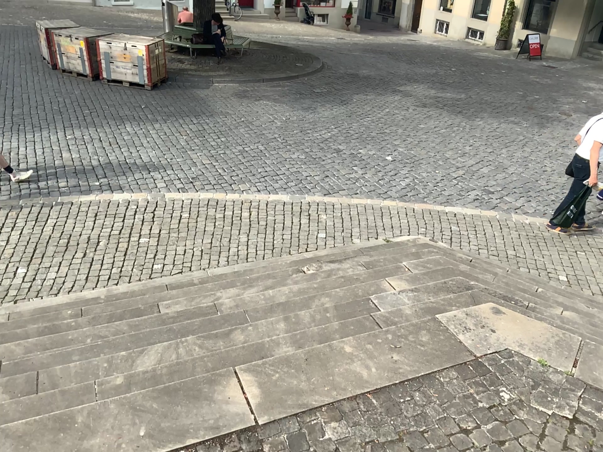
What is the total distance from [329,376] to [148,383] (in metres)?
0.85

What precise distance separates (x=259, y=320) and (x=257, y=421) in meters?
1.08

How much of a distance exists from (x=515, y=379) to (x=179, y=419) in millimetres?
1595

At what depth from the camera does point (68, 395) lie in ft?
7.48

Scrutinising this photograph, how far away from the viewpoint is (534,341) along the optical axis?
2674 mm

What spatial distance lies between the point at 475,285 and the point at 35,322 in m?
3.14

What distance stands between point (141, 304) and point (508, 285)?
2.73 m

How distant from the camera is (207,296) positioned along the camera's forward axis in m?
3.90

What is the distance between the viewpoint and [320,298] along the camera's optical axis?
11.4 feet

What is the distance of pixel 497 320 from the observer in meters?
2.84

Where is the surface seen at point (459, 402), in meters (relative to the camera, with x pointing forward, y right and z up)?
(2.29, 0.74, -0.80)

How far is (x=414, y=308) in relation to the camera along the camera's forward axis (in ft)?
9.79

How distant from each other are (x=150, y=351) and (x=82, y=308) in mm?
1435

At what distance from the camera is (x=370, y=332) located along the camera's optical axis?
9.08ft

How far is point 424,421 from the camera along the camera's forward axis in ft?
7.16

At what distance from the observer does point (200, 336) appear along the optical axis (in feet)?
9.71

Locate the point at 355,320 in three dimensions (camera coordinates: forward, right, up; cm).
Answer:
(295, 35, -55)

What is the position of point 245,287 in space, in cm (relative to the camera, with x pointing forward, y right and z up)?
(411, -42, -50)
